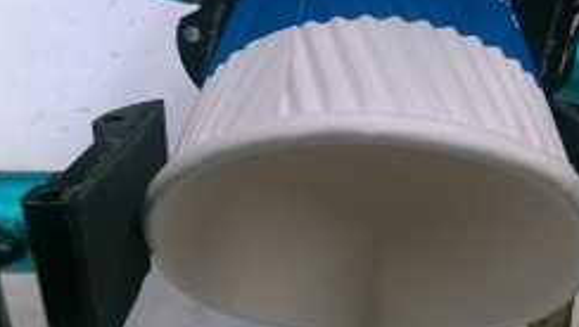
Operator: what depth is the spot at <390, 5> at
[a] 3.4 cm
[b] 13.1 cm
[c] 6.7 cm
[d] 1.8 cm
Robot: c
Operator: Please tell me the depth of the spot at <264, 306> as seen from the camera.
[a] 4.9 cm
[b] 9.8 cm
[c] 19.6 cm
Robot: b
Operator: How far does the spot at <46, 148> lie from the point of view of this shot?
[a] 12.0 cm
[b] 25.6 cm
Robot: b
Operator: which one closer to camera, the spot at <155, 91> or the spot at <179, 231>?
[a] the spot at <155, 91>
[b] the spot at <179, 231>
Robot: b
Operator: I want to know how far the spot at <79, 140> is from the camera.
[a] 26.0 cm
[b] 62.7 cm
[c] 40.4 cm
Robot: a
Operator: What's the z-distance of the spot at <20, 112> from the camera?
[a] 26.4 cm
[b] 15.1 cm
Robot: a
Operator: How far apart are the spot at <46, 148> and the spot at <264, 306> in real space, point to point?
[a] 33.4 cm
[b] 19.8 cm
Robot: b
